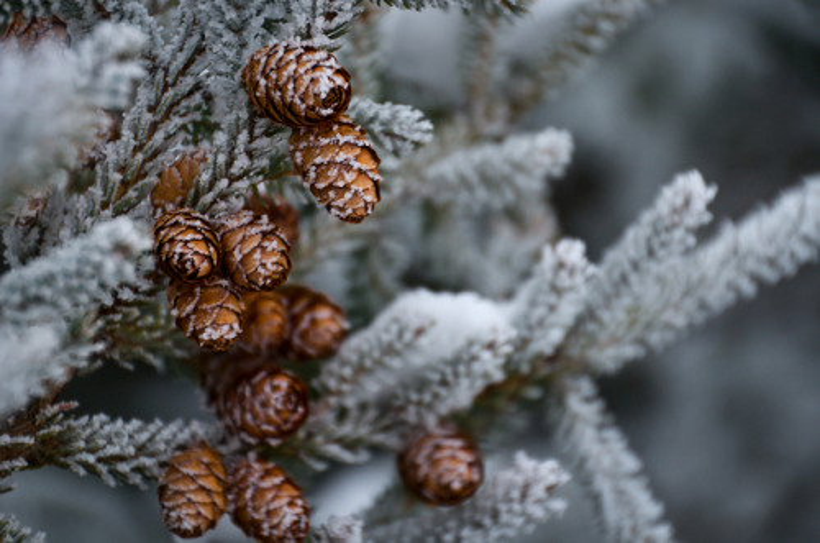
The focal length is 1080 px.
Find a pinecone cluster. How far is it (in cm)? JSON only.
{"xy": [317, 125], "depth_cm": 25.9}
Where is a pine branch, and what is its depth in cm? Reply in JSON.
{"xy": [497, 173], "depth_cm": 37.6}
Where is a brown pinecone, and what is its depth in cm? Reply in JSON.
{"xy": [297, 84], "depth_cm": 24.5}
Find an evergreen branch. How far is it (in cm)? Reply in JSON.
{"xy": [115, 447], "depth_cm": 27.1}
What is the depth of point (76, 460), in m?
0.27
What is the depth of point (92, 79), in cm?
21.2
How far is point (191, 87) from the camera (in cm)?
26.1
